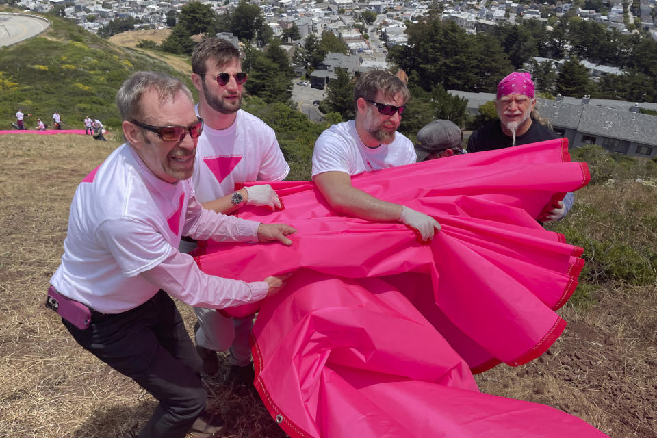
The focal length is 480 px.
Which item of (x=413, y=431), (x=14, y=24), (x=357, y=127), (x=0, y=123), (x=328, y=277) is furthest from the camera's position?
(x=14, y=24)

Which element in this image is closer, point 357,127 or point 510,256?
point 510,256

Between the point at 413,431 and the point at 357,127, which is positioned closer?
the point at 413,431

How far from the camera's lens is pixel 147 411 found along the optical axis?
349 centimetres

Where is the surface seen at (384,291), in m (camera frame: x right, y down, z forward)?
(0.33, 0.43, 2.79)

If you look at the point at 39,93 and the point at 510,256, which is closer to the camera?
the point at 510,256

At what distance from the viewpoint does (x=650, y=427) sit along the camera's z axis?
3391mm

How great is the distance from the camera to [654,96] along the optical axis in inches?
2694

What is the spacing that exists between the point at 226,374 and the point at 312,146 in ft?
69.1

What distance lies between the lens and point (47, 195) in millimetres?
7723

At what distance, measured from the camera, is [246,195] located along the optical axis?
3.24 m

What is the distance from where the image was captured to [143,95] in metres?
2.16

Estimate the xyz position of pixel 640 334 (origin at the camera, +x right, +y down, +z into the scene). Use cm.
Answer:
(277, 102, 423)

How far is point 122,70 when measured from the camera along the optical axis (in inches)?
1687

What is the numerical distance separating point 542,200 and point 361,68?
75.9 m

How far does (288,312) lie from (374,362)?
54cm

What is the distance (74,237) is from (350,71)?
253 ft

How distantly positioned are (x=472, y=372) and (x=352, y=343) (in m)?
1.04

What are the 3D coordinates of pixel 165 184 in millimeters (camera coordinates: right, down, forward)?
(-809, -172, 2371)

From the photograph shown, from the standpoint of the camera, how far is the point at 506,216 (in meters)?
3.04

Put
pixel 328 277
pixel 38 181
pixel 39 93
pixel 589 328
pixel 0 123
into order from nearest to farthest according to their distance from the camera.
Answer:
pixel 328 277 < pixel 589 328 < pixel 38 181 < pixel 0 123 < pixel 39 93

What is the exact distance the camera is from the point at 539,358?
4027 mm

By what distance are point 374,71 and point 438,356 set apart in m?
1.96
